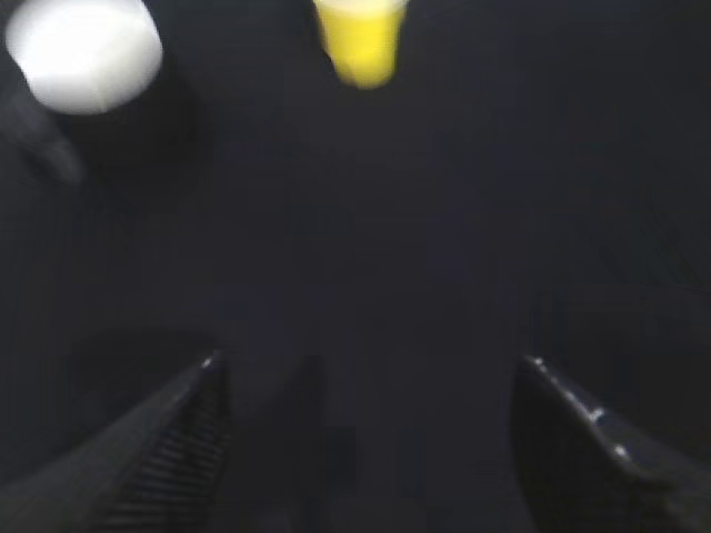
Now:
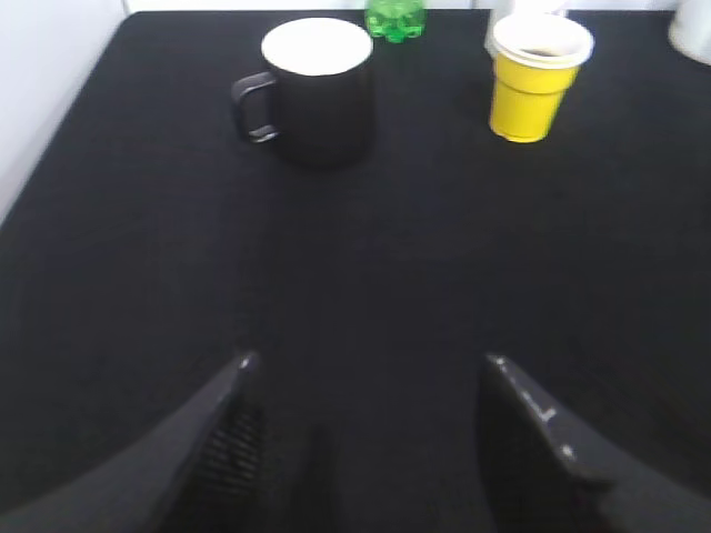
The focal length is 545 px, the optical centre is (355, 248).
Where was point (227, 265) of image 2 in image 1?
[75, 327]
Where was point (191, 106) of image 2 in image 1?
out of view
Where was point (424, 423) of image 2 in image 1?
[334, 434]
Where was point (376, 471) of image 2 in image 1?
[300, 503]
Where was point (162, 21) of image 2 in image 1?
out of view
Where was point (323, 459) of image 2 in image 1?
[246, 510]
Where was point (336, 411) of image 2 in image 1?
[244, 455]
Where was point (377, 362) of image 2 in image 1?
[271, 385]
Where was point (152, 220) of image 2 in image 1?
out of view
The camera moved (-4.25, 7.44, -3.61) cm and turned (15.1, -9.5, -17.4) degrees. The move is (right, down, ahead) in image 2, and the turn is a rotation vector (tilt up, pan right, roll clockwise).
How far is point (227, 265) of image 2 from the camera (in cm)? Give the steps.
Same point in image 1: (75, 327)
Lens distortion: small
With the camera's turn undone = (75, 327) rotated by (-15.1, 9.5, 17.4) degrees = (137, 394)
Shift in y = 394 − 265 = 129 px
Pixels from centre = 394 − 248 = 146 px
Depth = (focal length × move down − pixels from centre × move ahead) / shift = (545 × 7.44 − 146 × (-3.61)) / 129 = (4054.8 − (-527.06)) / 129 = 4581.86 / 129 = 35.5 cm
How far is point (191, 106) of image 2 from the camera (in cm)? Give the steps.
Same point in image 1: out of view, so can't triangulate
Depth by eye ≈ 47.4 cm
